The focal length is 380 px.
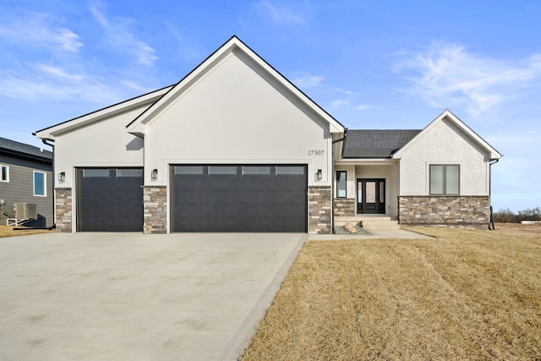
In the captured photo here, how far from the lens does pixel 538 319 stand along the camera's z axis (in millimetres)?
4832

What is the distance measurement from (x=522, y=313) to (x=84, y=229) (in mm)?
15737

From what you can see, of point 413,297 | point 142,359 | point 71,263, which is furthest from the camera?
point 71,263

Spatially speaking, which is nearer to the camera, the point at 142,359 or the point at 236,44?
the point at 142,359

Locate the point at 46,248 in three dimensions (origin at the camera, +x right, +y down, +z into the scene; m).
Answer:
(-6.67, 2.03, 11.16)

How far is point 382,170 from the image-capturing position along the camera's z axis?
20.6m

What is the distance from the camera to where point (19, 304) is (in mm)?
5418

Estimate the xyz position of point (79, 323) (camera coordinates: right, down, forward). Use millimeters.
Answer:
(-2325, 1742, 4578)

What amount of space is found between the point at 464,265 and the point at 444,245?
285 centimetres

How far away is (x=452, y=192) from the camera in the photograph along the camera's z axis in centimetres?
1802

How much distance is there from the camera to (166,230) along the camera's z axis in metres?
14.8

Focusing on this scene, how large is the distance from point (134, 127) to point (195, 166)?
2.75 meters

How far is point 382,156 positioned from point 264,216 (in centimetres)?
767

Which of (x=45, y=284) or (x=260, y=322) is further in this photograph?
(x=45, y=284)

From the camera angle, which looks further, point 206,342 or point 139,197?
point 139,197

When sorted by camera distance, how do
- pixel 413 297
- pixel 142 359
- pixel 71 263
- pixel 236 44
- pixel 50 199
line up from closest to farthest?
pixel 142 359, pixel 413 297, pixel 71 263, pixel 236 44, pixel 50 199

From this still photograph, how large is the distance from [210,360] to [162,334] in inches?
36.6

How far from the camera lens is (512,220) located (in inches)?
1006

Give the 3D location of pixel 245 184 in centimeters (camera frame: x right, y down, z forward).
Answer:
(-98, 17, 1477)

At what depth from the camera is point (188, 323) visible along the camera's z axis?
453 cm

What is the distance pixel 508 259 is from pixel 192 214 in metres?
10.7

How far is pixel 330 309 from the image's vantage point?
16.5 ft

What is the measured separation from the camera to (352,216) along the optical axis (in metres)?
19.9
